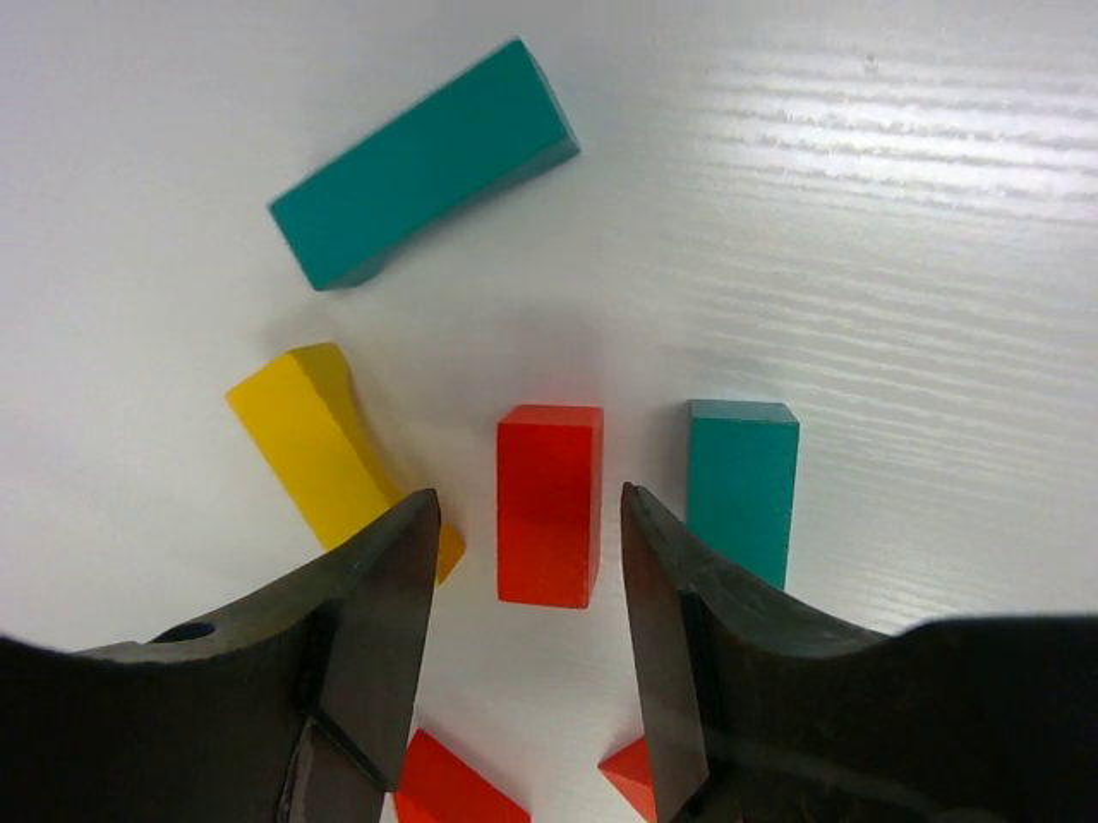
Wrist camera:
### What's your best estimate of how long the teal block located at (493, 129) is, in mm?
About 74 mm.

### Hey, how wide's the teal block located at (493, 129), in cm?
Looks like 2.5 cm.

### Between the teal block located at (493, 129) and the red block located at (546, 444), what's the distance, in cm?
It comes to 7.5 cm.

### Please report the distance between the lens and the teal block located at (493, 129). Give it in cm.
It's 15.6 cm away.

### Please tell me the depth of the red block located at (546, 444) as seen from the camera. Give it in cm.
Close to 16.6 cm.

